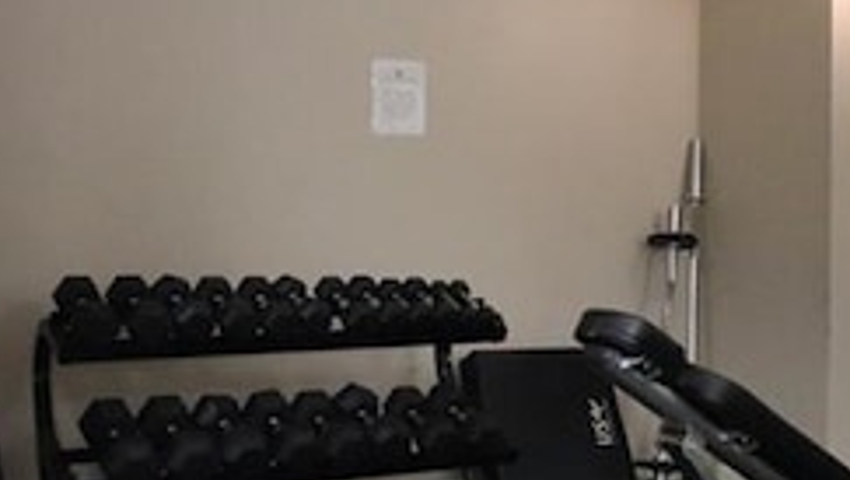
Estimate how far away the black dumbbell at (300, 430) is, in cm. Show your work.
Edges: (300, 391), (300, 479)
Actual size: about 25.3 cm
Size in the image = 479 - 391 = 88 px
Focal length: about 1120 px
Distance from the camera = focal length * actual size / size in the image = 1120 * 25.3 / 88 = 322.0 cm
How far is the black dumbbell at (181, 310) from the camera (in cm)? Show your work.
Edges: (136, 311), (227, 311)
Actual size: about 25.7 cm
Size in the image = 227 - 136 = 91 px
Distance from the camera = focal length * actual size / size in the image = 1120 * 25.7 / 91 = 316.3 cm
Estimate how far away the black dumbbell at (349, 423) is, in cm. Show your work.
Edges: (358, 384), (346, 473)
Actual size: about 25.8 cm
Size in the image = sqrt((358 - 346)^2 + (473 - 384)^2) = 90 px
Distance from the camera = focal length * actual size / size in the image = 1120 * 25.8 / 90 = 321.1 cm
